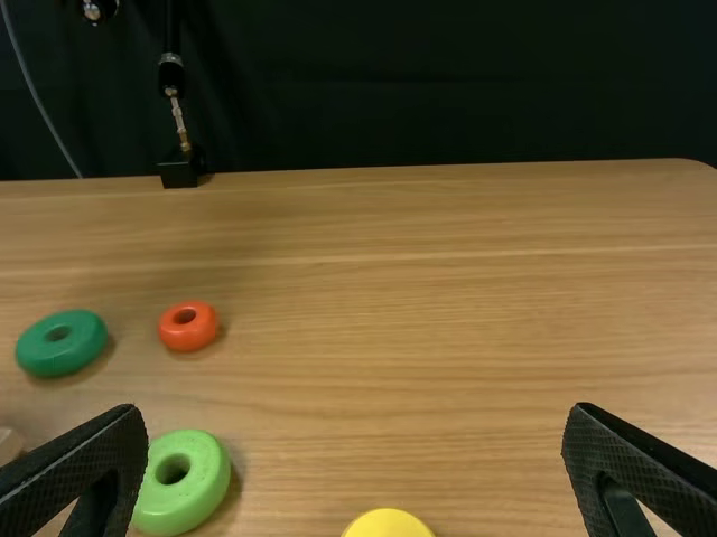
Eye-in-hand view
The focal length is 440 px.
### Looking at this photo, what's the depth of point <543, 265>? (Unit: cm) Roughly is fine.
39 cm.

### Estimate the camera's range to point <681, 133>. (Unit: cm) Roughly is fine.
Point <681, 133> sits about 64 cm away.

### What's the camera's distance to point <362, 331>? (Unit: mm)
It's roughly 332 mm from the lens.

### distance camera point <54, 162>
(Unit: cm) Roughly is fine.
Depth: 70 cm.

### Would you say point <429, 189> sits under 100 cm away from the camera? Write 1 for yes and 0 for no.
1

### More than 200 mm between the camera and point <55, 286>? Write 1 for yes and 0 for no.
1

